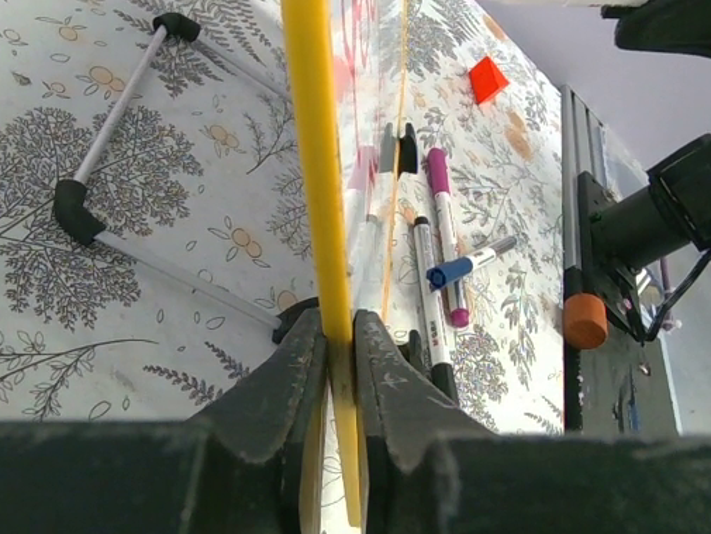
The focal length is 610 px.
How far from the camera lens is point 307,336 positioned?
119mm

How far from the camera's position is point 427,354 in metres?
0.322

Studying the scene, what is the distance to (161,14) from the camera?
30.7cm

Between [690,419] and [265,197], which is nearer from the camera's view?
[265,197]

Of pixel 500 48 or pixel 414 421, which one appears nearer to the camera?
pixel 414 421

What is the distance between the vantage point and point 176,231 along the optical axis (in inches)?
9.92

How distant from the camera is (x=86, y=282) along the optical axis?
0.704 feet

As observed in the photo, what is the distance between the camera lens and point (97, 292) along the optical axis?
216mm

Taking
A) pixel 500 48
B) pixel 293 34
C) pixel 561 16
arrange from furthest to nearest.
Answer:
pixel 561 16
pixel 500 48
pixel 293 34

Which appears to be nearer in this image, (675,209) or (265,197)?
(265,197)

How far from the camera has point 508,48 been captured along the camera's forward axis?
2.318 ft

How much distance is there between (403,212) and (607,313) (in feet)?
0.720

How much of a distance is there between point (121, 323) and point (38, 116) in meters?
0.092

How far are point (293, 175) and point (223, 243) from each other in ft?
0.236

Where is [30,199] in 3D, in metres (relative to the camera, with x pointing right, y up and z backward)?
(-0.118, 0.025, -0.216)

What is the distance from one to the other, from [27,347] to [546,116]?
0.612m

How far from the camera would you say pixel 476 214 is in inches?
17.44

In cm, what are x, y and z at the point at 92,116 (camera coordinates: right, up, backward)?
(-11.2, 6.4, -25.2)

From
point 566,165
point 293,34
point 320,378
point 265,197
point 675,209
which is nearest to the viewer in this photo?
point 293,34

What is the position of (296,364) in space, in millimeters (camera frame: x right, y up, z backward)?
(-10, -16, -103)

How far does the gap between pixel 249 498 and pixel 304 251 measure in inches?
10.04

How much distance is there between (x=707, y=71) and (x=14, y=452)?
892 millimetres

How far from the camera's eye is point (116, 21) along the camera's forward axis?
0.289m
